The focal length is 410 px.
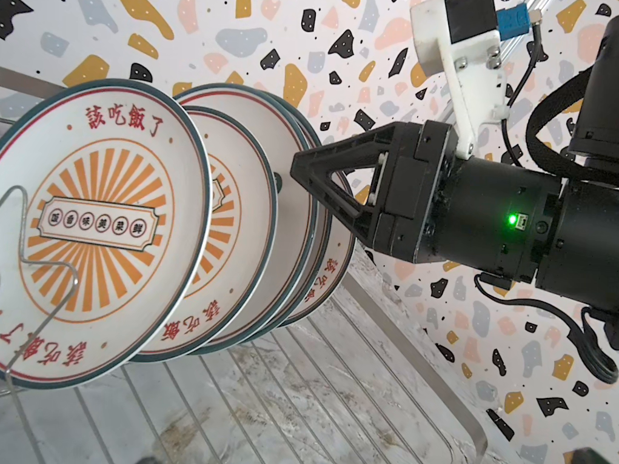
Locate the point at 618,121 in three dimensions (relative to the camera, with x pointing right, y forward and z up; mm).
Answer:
(136, 163, 45)

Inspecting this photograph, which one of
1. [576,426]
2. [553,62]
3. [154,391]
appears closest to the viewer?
[154,391]

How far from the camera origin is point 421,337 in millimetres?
685

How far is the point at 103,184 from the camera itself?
286mm

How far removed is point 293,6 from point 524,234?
46.5 centimetres

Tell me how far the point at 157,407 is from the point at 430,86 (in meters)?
0.666

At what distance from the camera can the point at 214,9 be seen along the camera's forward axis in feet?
1.661

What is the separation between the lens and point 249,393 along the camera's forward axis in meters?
0.377

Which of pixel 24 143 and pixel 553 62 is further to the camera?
pixel 553 62

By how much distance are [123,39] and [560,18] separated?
713 millimetres

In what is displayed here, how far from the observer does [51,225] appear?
0.289 metres

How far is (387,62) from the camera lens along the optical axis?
2.190 ft

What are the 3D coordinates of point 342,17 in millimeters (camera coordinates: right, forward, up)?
(52, 585, 281)

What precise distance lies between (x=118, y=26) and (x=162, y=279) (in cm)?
34.3

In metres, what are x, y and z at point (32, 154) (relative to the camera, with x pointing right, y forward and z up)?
(-0.180, 0.303, 0.047)

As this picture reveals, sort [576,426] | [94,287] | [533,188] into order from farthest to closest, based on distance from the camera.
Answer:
[576,426], [94,287], [533,188]

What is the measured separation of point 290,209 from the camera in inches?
11.85

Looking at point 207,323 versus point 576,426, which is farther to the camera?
point 576,426

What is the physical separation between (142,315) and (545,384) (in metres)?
0.654

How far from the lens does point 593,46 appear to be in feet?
2.176

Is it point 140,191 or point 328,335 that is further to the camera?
point 328,335

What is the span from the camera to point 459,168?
20.7cm

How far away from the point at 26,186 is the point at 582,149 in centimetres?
33.7
